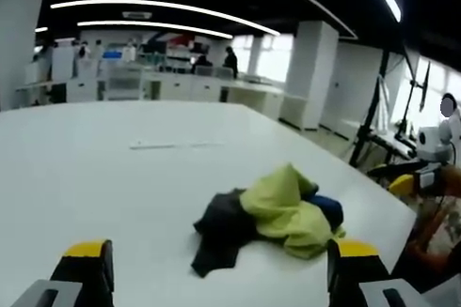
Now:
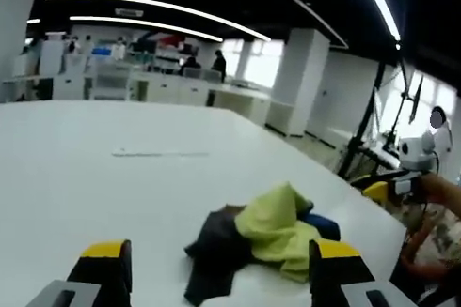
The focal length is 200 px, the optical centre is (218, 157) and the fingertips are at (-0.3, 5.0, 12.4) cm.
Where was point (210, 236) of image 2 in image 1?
[217, 213]
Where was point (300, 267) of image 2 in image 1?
[302, 242]
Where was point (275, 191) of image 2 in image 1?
[278, 171]
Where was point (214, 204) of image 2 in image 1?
[223, 188]
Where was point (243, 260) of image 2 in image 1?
[248, 237]
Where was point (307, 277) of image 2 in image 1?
[310, 255]
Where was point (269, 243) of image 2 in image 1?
[272, 219]
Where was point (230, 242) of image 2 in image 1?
[235, 219]
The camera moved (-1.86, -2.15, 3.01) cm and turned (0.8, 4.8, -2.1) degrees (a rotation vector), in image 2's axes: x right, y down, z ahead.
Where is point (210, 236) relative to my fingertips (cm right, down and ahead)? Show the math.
Match in image 1: (217, 213)
Lens distortion: too large to triangulate
Depth ~ 23.8 cm
Right of the camera ~ -1.1 cm
Down from the camera ~ 10.0 cm
Offset = (right, down, depth) - fingertips = (-1.1, 10.0, 23.8) - (-0.3, 5.0, 12.4) = (-0.8, 5.0, 11.4) cm
Is that point where the fingertips would close? no
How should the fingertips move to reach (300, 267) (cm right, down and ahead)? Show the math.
Match in image 1: (302, 242)
Lens distortion: too large to triangulate
Depth ~ 23.6 cm
Right of the camera ~ 11.6 cm
Down from the camera ~ 15.6 cm
Offset = (right, down, depth) - fingertips = (11.6, 15.6, 23.6) - (-0.3, 5.0, 12.4) = (11.9, 10.6, 11.2) cm
Is that point where the fingertips would close? no
